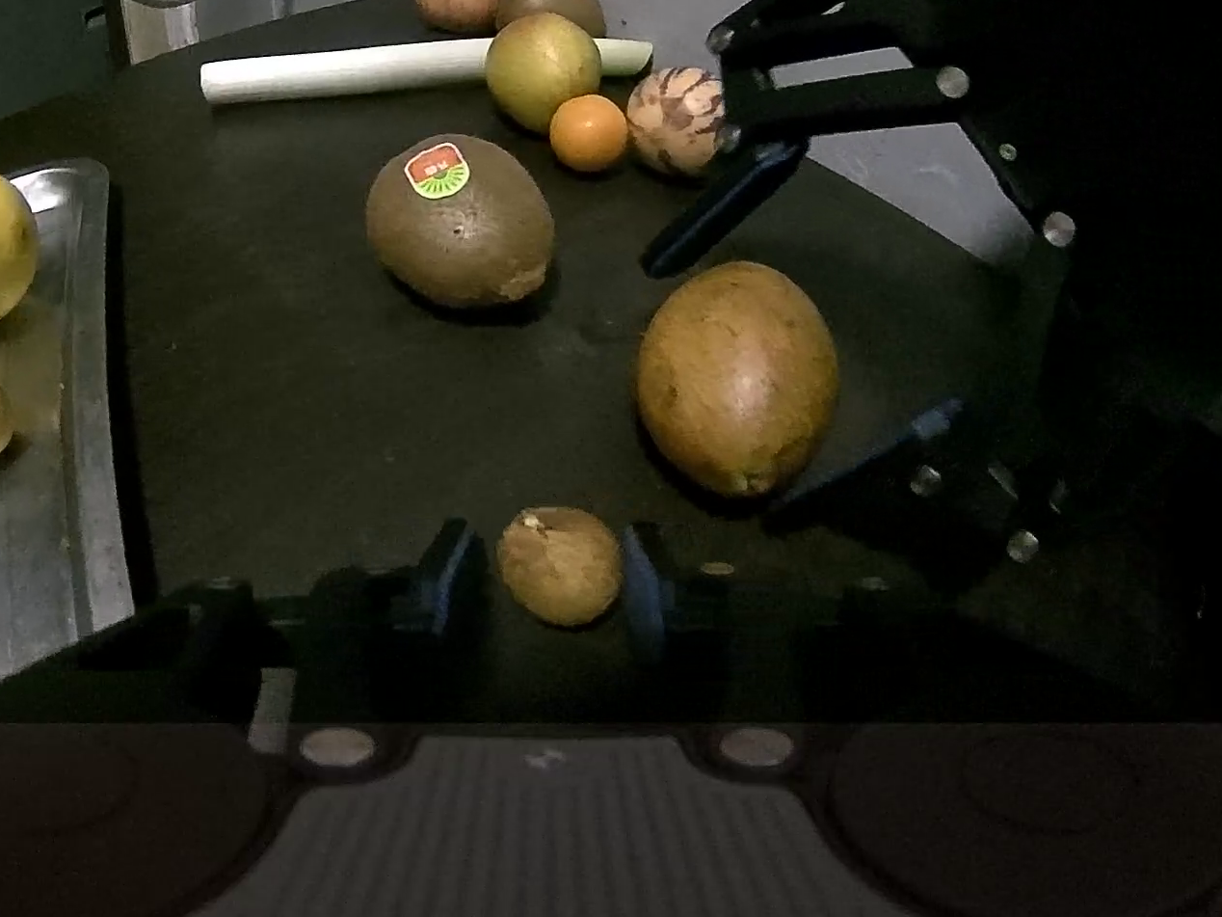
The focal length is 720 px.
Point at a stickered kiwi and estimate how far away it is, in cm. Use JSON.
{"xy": [460, 224], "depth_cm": 21.1}
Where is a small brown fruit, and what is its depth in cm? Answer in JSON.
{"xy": [561, 566], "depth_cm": 15.2}
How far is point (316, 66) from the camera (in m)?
0.328
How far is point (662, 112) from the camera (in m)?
0.286
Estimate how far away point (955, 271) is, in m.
0.299
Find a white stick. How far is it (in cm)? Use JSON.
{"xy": [368, 69], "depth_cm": 33.6}
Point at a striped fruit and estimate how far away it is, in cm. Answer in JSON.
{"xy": [677, 122], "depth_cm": 28.4}
